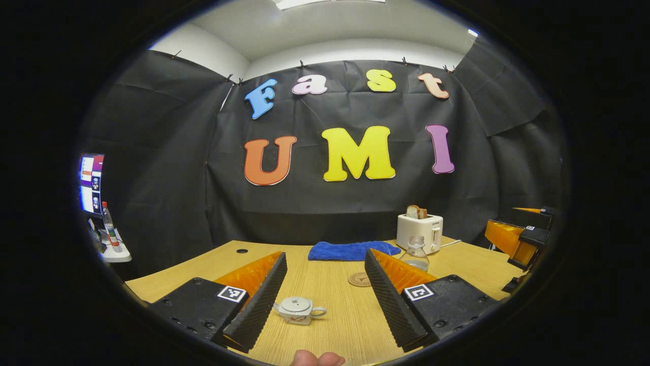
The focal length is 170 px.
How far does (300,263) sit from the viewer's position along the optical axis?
52.5cm

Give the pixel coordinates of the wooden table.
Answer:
(335, 325)

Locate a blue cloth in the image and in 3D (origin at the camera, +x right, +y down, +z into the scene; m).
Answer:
(350, 250), at (0.097, 0.283, 0.582)

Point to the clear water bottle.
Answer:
(416,252)

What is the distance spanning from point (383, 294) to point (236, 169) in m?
0.925

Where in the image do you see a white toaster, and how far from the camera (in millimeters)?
(419, 232), 468 millimeters

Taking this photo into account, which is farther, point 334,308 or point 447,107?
point 447,107

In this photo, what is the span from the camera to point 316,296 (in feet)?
1.018

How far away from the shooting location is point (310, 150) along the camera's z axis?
2.590ft

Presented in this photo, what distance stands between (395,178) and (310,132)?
501mm

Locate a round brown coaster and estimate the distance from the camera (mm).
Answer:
[359, 279], 379 mm

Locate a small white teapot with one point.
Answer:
(300, 310)

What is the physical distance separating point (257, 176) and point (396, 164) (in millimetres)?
699

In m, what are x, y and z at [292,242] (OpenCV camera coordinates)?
(-0.163, 0.314, 0.748)

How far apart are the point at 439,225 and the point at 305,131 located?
30.63 inches

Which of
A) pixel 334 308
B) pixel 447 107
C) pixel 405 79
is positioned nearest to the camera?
pixel 334 308

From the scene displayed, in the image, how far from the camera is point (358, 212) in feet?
2.331

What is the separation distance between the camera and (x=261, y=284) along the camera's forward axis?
8.3 centimetres

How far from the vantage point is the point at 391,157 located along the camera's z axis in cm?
72.0

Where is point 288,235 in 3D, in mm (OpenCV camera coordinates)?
(-185, 272, 749)

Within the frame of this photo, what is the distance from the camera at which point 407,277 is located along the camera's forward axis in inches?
3.41

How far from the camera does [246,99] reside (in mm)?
889

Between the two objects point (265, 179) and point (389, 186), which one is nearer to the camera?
point (389, 186)
